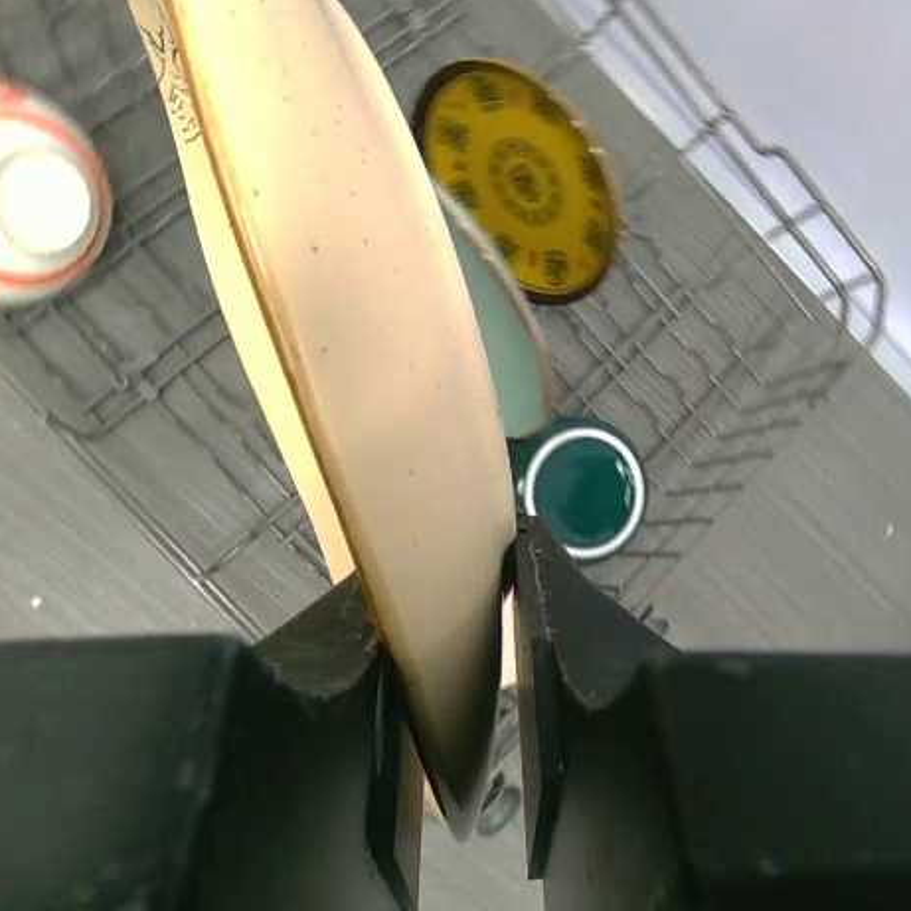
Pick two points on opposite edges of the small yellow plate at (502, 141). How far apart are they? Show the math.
Real size ≈ 14.3 cm
Opposite edges: (443, 67), (605, 271)
Apparent size = √((605 − 443)² + (271 − 67)²) = 260 px
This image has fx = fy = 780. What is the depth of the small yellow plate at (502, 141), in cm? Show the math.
Depth = focal length × real size / apparent size = 780 × 14.3 / 260 = 42.9 cm
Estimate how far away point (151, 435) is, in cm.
44.4
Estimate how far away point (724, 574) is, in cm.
53.9
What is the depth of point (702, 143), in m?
0.574
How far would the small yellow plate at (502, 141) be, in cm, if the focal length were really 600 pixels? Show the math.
Depth = focal length × real size / apparent size = 600 × 14.3 / 260 = 33.0 cm
